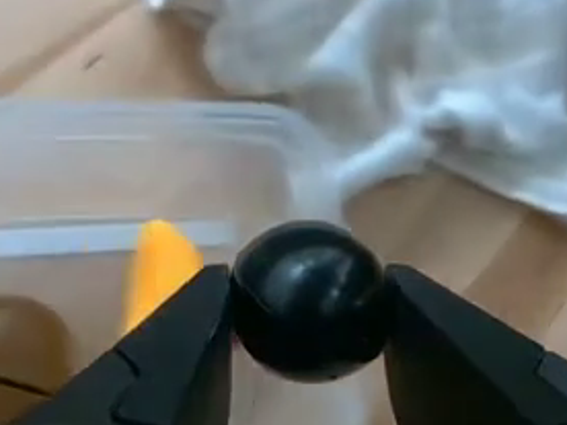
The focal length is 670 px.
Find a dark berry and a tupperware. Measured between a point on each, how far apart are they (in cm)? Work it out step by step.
Dark berry: pixel (309, 298), depth ≈ 9.4 cm
Tupperware: pixel (58, 169), depth ≈ 31.3 cm
Difference in the image plane ≈ 10.3 cm
Depth difference = 31.3 - 9.4 = 21.9 cm
Straight-line distance = √(difference in the image plane² + depth difference²) = √(10.3² + 21.9²) = 24.2 cm
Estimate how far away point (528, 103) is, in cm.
35.8
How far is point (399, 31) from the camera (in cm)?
32.5
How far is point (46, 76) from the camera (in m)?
0.330
